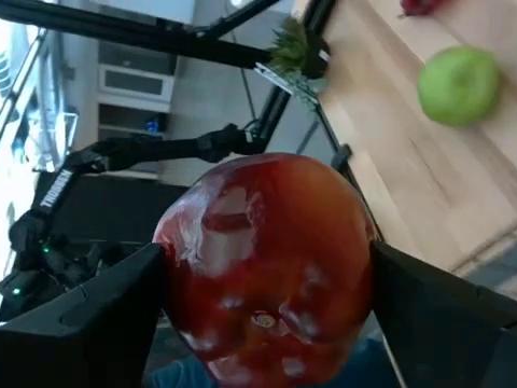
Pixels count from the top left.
The distance between the lens and the dark red apple seen at (266, 264) is 3.3 inches.
